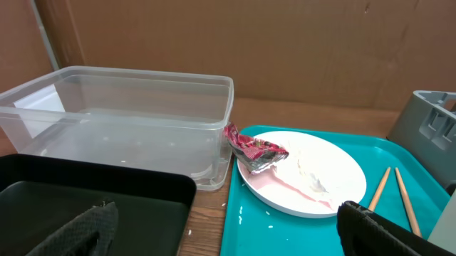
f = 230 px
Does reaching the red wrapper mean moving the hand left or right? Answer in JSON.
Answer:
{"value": "right"}
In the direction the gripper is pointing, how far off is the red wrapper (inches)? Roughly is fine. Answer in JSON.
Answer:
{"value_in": 8}
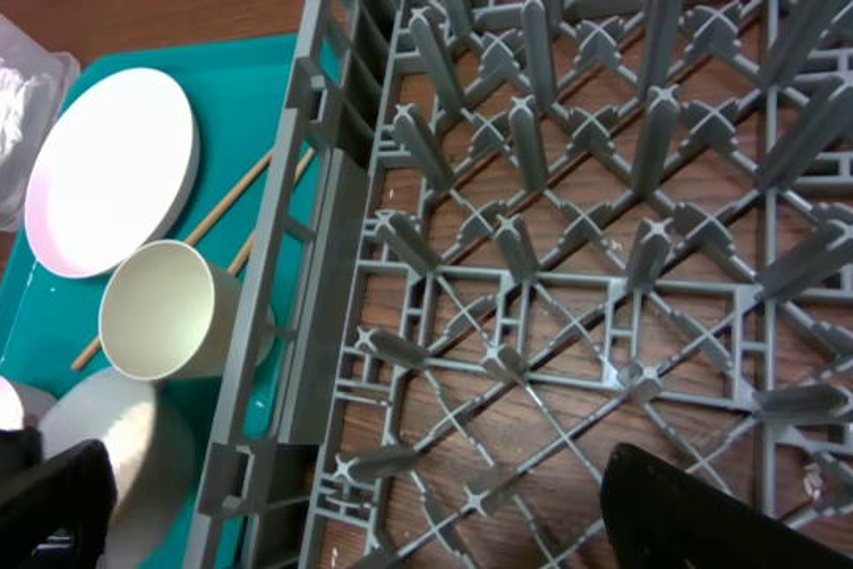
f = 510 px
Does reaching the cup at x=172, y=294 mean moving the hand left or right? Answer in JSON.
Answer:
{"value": "left"}
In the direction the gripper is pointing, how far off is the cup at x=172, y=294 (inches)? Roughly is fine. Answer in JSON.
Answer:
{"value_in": 7}
